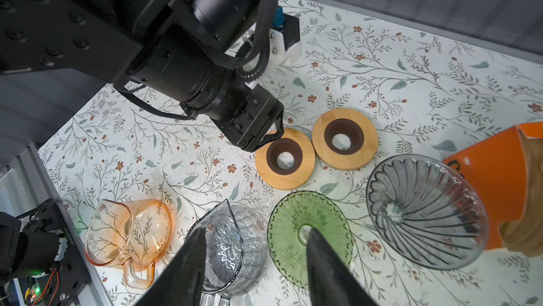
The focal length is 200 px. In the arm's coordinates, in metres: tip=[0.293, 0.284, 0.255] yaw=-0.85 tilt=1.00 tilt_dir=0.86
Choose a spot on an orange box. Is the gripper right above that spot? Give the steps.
Orange box: pixel (491, 185)
Where the gripper would land: (286, 243)
Gap right in the picture: about 0.240 m
Gap up in the picture: about 0.051 m
Picture right, in the arm's axes = (cos(yaw), sin(yaw)) = (cos(-0.85), sin(-0.85)) = (0.660, -0.751)
Picture up, in the arm's axes = (-sin(yaw), cos(yaw)) = (0.751, 0.660)
Move = gap right * picture right + gap up * picture up = 0.240 * (0.660, -0.751) + 0.051 * (0.751, 0.660) = (0.197, -0.147) m
New position = tip + move = (0.293, 0.284) + (0.197, -0.147) = (0.490, 0.137) m
Distance to move = sqrt(0.197^2 + (-0.147)^2) = 0.246 m
Lined up (within 0.02 m)? 0.246 >= 0.02, so no
